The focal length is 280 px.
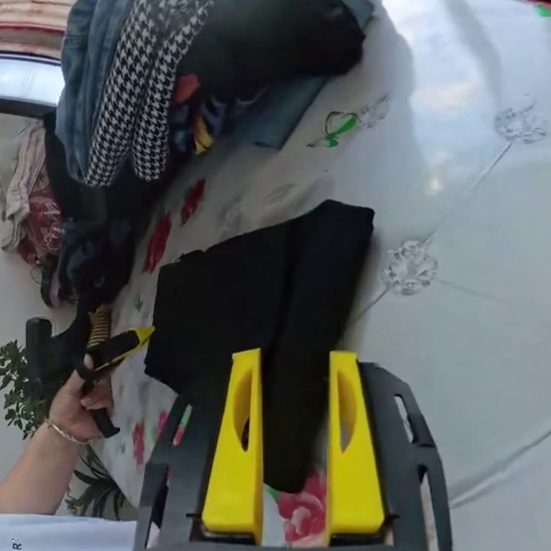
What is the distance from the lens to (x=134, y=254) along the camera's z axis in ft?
2.607

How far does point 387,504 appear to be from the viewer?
0.048 meters

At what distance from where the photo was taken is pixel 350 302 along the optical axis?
0.186 metres

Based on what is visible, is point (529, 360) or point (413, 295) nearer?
point (529, 360)

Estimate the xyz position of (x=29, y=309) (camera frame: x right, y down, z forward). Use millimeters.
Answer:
(-1456, 82, 1284)

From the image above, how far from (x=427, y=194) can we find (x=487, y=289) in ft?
0.249

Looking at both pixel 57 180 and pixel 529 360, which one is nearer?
pixel 529 360

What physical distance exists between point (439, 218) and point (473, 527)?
0.174m

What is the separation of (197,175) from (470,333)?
524mm

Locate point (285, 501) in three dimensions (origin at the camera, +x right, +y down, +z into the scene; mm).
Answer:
(8, 171, 166)

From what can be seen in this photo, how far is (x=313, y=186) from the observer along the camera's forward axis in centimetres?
25.9

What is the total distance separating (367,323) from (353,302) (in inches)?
0.73

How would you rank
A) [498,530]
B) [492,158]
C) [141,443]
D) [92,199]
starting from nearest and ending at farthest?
[498,530] → [492,158] → [141,443] → [92,199]

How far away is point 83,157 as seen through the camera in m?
0.351

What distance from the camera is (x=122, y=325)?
28.25 inches

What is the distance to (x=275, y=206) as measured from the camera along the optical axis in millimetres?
293

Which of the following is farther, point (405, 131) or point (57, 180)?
point (57, 180)

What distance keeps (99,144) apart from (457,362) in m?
0.440

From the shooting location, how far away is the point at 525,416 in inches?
3.36

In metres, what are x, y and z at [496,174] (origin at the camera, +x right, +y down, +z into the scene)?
(0.129, -0.071, 0.137)

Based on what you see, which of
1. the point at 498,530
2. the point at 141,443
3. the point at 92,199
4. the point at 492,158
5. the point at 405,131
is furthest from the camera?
the point at 92,199

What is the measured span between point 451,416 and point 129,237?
0.883 m

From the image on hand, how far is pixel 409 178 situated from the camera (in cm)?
18.4
